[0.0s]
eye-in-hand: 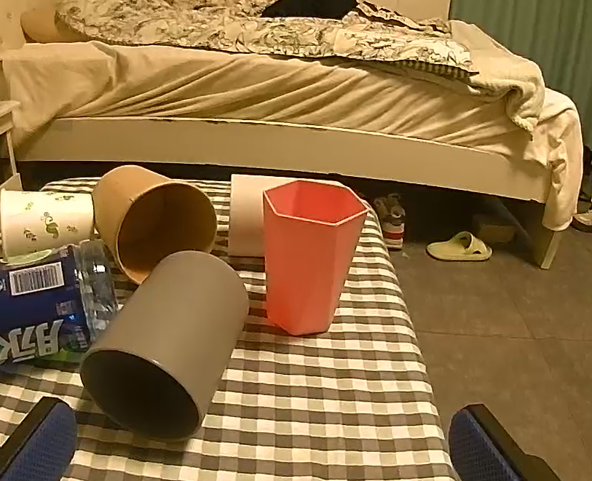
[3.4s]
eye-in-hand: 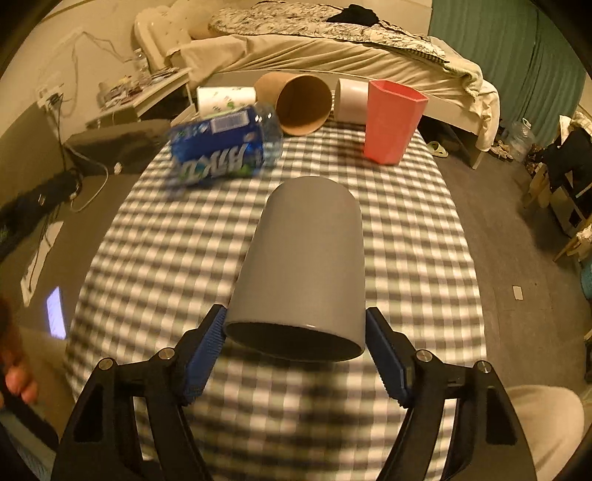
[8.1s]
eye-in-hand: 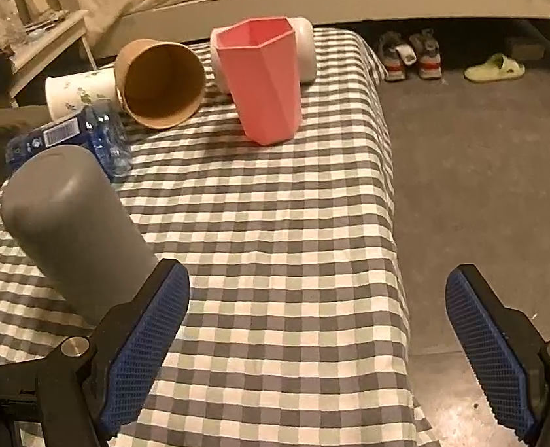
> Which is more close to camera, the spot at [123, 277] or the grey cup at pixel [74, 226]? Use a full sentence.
Depth-wise, of the spot at [123, 277] and the grey cup at pixel [74, 226], the nearer is the grey cup at pixel [74, 226].
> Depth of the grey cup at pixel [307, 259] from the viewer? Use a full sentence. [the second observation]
The z-distance from the camera to the grey cup at pixel [307, 259] is 10.0 centimeters.
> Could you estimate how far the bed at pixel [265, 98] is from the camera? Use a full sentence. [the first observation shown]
Along the camera's viewing axis, the bed at pixel [265, 98] is 121.0 centimeters out.
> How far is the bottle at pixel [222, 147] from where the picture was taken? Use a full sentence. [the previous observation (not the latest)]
The distance between the camera and the bottle at pixel [222, 147] comes out to 19.0 centimeters.
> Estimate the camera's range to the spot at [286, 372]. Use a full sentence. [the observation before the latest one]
The scene depth at the spot at [286, 372] is 13.7 centimeters.
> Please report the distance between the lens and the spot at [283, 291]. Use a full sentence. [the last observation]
Measured from the camera, the spot at [283, 291] is 24.4 centimeters away.
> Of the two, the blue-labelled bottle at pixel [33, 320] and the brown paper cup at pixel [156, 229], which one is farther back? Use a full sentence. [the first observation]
Between the brown paper cup at pixel [156, 229] and the blue-labelled bottle at pixel [33, 320], the one that lies farther from the camera is the brown paper cup.
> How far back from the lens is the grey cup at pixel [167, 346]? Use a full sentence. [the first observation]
The grey cup at pixel [167, 346] is at a depth of 20.7 centimeters.
